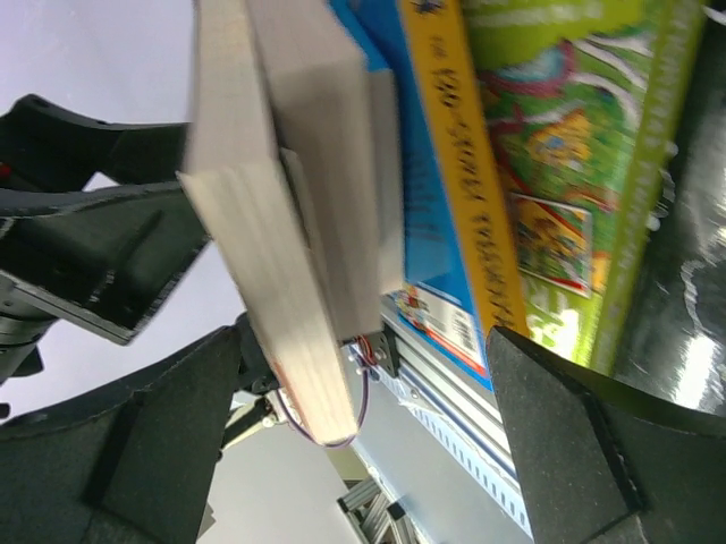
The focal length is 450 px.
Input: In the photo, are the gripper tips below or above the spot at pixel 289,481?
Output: above
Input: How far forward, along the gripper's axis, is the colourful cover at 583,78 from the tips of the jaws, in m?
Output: 0.056
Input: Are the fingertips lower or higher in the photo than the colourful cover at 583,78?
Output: lower
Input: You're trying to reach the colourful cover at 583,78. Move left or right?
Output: right
